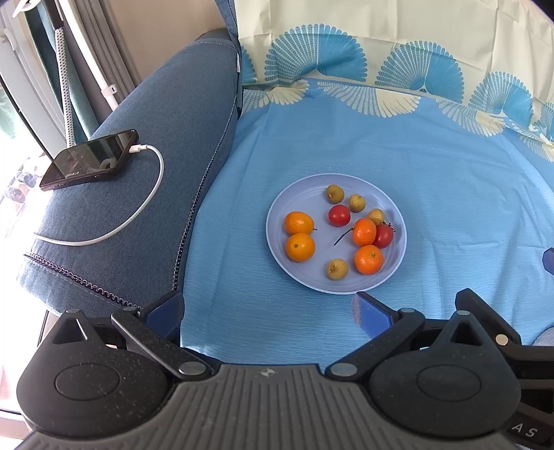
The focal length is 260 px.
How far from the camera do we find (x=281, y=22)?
44.9cm

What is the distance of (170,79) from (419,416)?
516 millimetres

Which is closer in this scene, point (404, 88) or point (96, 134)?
point (96, 134)

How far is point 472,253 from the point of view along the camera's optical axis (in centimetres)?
30.4

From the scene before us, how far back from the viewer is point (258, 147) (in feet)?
1.495

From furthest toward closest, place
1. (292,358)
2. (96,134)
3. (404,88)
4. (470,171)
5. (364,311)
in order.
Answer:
(404,88) → (470,171) → (96,134) → (292,358) → (364,311)

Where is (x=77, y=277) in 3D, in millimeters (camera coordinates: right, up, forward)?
(-183, -43, 192)

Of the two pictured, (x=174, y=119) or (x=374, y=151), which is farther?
(x=374, y=151)

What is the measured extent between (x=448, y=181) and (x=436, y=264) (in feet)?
0.601

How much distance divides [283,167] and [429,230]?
0.855ft

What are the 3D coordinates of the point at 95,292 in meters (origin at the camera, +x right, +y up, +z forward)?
(-0.164, -0.057, 0.198)

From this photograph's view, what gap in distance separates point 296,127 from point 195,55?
286mm

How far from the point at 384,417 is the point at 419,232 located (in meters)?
0.360

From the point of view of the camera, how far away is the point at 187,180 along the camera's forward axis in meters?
0.347

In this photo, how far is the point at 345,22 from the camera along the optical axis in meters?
0.427

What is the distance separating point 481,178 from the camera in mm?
377

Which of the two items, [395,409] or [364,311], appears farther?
[364,311]

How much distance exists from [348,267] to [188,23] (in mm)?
859

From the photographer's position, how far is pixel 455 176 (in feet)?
1.271

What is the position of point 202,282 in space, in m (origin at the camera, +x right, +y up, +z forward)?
(-0.080, -0.060, 0.299)

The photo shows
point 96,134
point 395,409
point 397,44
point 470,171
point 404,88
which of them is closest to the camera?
point 395,409

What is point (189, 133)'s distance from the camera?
35.0 cm

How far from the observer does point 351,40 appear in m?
0.456
